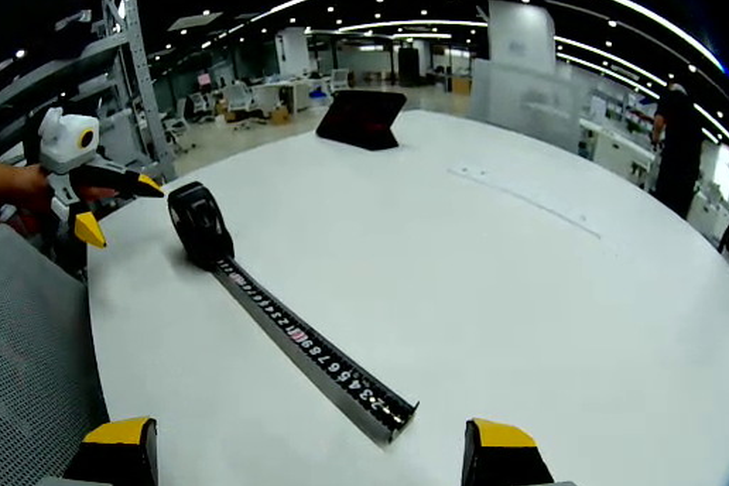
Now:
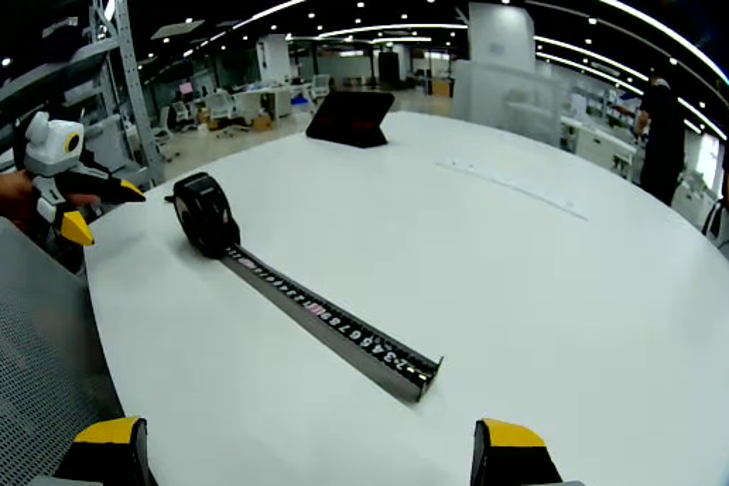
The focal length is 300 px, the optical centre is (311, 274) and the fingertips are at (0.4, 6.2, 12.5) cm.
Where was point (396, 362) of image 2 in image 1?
[372, 401]
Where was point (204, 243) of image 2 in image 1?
[195, 256]
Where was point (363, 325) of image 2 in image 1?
[343, 358]
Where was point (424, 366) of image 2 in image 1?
[400, 408]
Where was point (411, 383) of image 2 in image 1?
[384, 426]
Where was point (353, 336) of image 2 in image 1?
[332, 369]
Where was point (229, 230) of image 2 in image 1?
[223, 242]
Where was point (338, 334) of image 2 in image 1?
[316, 365]
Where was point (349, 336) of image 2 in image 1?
[327, 369]
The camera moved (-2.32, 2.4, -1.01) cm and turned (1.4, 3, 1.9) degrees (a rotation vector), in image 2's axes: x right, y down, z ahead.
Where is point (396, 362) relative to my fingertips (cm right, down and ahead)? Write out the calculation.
Match in image 1: (372, 401)
Lens distortion: too large to triangulate
Depth by eye ≈ 17.9 cm
Right of the camera ≈ 5.4 cm
Down from the camera ≈ 5.6 cm
From the fingertips = (right, down, depth) − fingertips = (5.4, 5.6, 17.9) − (0.4, 6.2, 12.5) = (5.0, -0.6, 5.4) cm
Would the fingertips close on that exact spot? no
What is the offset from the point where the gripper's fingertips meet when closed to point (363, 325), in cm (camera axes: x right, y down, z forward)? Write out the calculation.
Match in image 1: (343, 358)
Lens distortion: small
Corrected for the turn = (343, 358) rotated by (-1.4, -3, -1.9) degrees = (330, 365)
Shift in y = 365 − 325 = 40 px
Pixels from centre = 365 − 274 = 91 px
Depth = (focal length × move down − pixels from centre × move ahead) ÷ shift = (300 × 2.4 − 91 × (-1.01)) ÷ 40 = (720 − (-91.91)) ÷ 40 = 811.91 ÷ 40 = 20.3 cm
Right of the camera = (x − centre x) × depth ÷ focal length = (363 − 311) × 20.3 ÷ 300 = 3.5 cm
Down from the camera = (y − centre y) × depth ÷ focal length = (325 − 274) × 20.3 ÷ 300 = 3.5 cm
From the fingertips = (right, down, depth) − fingertips = (3.5, 3.5, 20.3) − (0.4, 6.2, 12.5) = (3.1, -2.7, 7.8) cm
Would the fingertips close on that exact spot? no
